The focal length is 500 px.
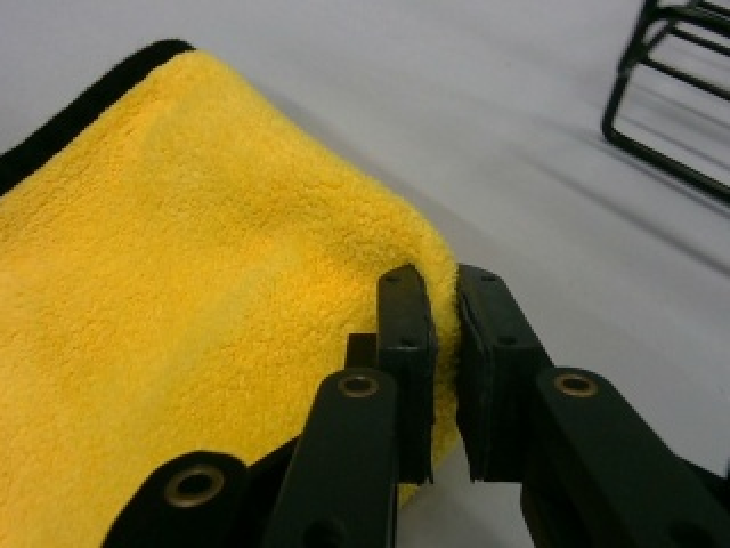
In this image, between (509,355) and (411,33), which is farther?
(411,33)

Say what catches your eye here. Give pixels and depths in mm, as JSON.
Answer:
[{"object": "yellow cloth", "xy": [140, 343], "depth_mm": 131}]

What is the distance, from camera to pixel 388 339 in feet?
0.257

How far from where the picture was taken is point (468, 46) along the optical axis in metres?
0.206

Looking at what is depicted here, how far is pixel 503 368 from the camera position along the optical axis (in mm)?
75

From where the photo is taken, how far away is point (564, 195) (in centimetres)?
16.2

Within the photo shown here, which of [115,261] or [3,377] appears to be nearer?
[3,377]

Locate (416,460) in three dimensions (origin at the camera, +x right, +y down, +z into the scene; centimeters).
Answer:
(0.8, 2.9, 7.8)

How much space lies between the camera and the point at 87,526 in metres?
0.096

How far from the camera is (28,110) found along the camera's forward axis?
0.213 metres

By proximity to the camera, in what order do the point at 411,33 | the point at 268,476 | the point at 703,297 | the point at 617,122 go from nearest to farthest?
the point at 268,476
the point at 703,297
the point at 617,122
the point at 411,33

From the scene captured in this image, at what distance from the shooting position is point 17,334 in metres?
0.136

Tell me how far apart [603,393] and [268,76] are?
188 mm

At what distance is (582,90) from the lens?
0.611ft

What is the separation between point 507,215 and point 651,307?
0.166ft

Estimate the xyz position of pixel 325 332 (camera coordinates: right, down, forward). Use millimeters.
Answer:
(-10, 15, 125)

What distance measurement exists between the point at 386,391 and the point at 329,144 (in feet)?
0.437

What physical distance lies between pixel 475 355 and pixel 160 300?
9.6 cm
